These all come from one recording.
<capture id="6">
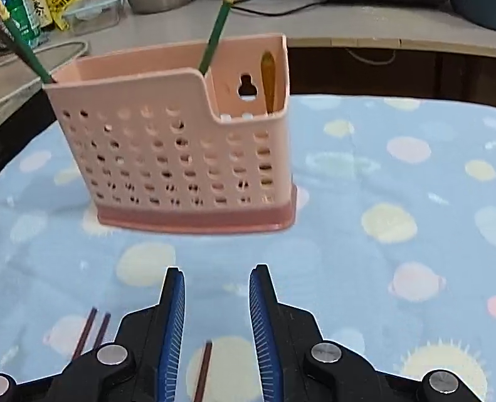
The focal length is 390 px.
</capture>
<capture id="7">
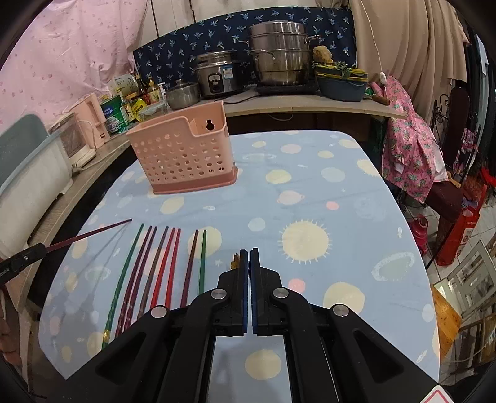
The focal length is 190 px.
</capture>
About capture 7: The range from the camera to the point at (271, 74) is 70 cm.
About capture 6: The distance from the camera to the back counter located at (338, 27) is 61 cm.
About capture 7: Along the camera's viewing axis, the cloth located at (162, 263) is 25 cm out.
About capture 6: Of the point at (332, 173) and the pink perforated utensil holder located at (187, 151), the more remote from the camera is the point at (332, 173).
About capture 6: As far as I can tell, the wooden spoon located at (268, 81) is 29 cm from the camera.
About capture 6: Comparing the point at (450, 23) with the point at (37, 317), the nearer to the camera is the point at (37, 317).
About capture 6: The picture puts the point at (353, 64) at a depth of 69 cm.
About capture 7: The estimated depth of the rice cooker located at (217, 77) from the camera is 77 cm.
